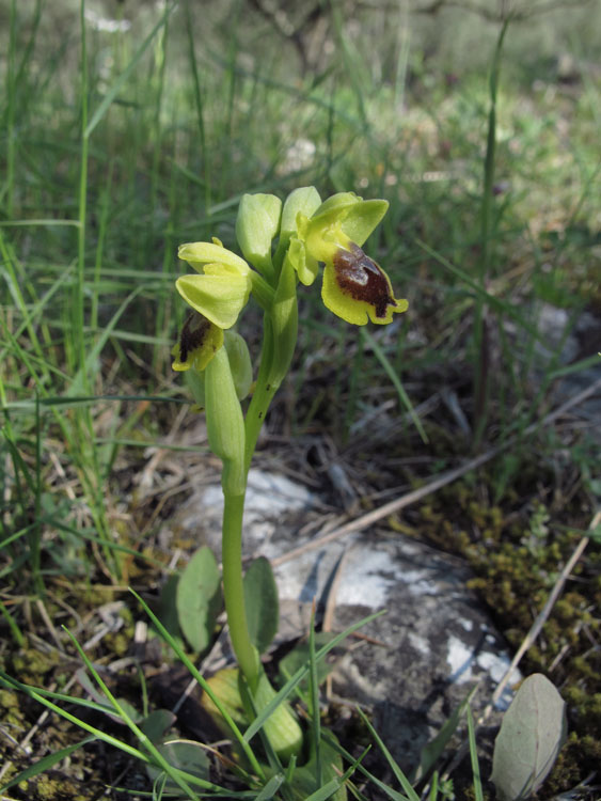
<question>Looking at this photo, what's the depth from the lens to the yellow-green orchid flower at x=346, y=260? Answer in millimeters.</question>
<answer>The depth is 175mm.</answer>
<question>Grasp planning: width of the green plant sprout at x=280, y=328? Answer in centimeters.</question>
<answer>roughly 4.4cm</answer>
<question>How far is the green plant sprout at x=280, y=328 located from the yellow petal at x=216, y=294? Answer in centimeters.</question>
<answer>approx 1.6cm</answer>
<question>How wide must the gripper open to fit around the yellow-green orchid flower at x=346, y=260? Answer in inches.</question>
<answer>The yellow-green orchid flower at x=346, y=260: about 0.8in.</answer>
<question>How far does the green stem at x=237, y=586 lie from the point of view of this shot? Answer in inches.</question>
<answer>Around 7.6in.</answer>
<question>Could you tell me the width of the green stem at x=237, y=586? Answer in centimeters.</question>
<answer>Something like 0.4cm.</answer>
